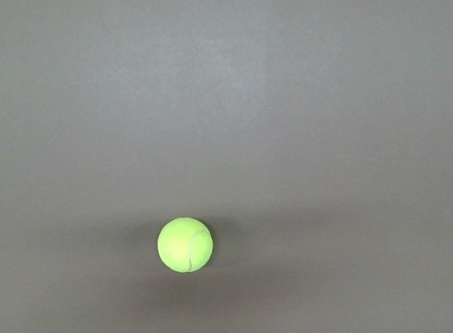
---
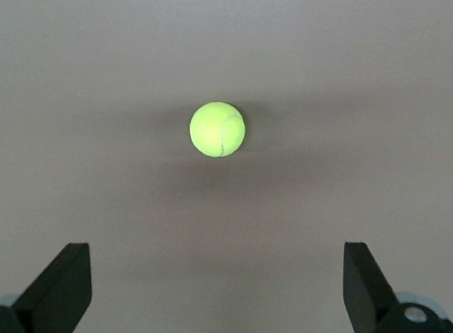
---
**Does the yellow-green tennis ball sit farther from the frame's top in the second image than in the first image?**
No

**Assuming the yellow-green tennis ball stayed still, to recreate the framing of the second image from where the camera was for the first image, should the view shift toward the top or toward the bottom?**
Toward the bottom

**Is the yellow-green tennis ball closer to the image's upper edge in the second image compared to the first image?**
Yes

